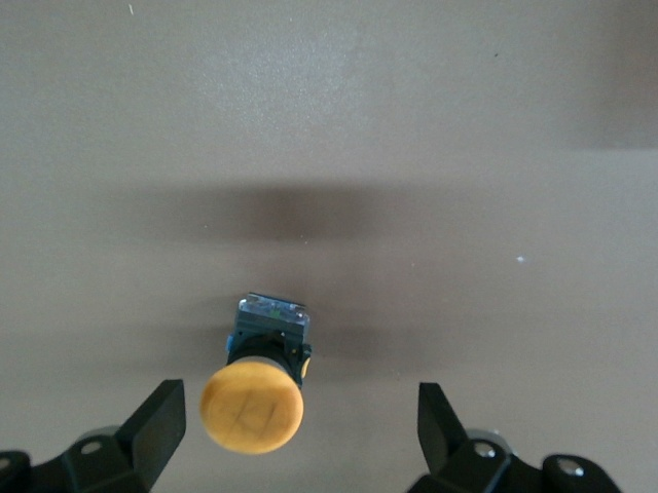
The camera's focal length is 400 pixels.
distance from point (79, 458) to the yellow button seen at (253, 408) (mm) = 57
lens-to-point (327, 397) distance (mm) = 235
